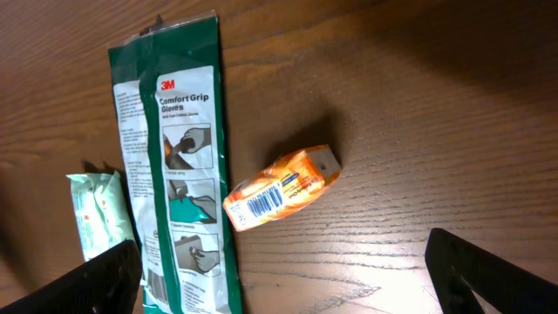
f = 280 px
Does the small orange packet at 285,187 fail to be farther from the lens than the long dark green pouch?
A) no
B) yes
B
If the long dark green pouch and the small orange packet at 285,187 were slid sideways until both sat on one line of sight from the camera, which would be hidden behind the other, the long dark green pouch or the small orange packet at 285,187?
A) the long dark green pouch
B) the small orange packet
A
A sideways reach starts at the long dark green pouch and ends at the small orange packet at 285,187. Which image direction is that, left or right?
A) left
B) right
B
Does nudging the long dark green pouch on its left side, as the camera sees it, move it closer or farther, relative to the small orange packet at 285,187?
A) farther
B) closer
B
